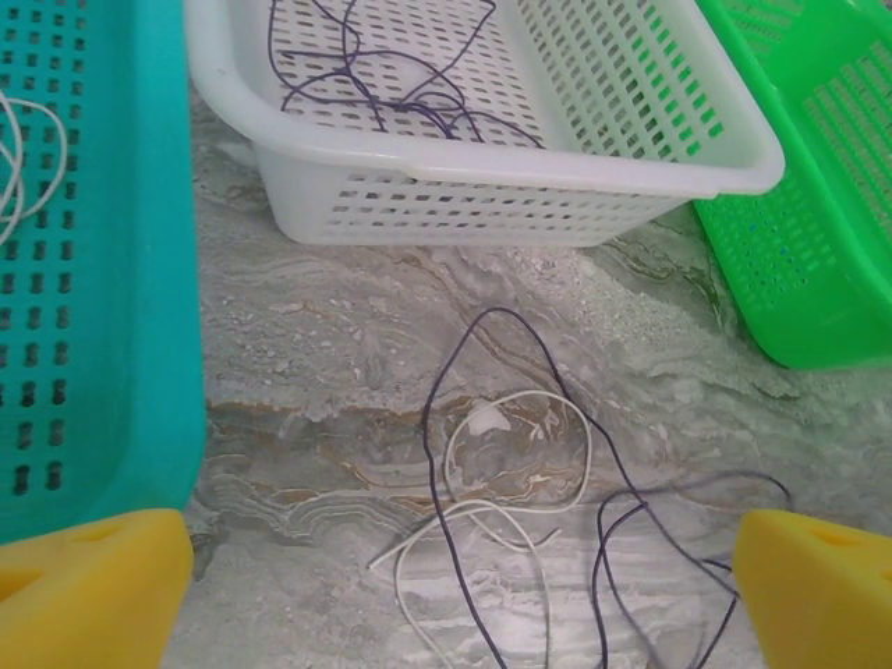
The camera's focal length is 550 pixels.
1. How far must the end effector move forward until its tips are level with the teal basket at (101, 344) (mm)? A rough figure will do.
112 mm
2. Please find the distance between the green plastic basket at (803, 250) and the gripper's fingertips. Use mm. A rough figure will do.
294 mm
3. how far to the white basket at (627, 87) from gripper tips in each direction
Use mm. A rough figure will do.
right: 101 mm, up: 66 mm and forward: 294 mm
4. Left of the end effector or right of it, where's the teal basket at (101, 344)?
left
